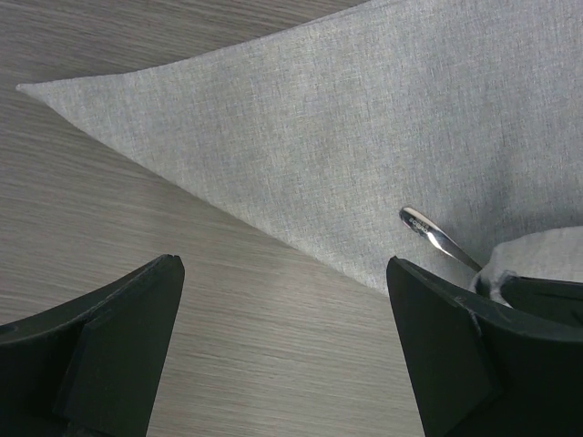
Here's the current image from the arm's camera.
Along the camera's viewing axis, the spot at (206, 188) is 26.9 cm out.
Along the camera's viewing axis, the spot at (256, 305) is 29.5 cm out.
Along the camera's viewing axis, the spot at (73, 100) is 24.5 cm out.
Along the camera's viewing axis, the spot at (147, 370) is 11.2 cm out.
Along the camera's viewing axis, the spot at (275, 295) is 29.4 cm out.
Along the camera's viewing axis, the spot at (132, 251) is 28.7 cm out.
